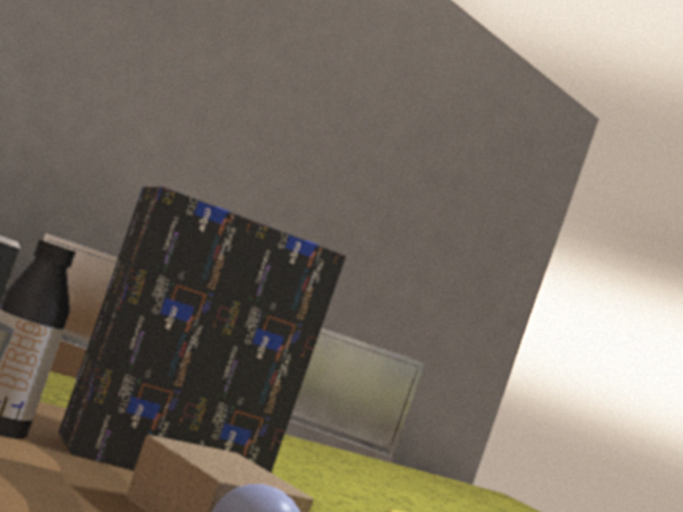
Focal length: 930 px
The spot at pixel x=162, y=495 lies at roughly 58.6 centimetres from the camera.
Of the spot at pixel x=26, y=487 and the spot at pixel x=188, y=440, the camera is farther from the spot at pixel x=188, y=440.
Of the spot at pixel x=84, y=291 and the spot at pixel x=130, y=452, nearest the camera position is the spot at pixel x=130, y=452.
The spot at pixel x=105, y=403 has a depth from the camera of 68.7 centimetres.
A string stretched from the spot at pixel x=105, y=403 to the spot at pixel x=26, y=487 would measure 13.8 centimetres.
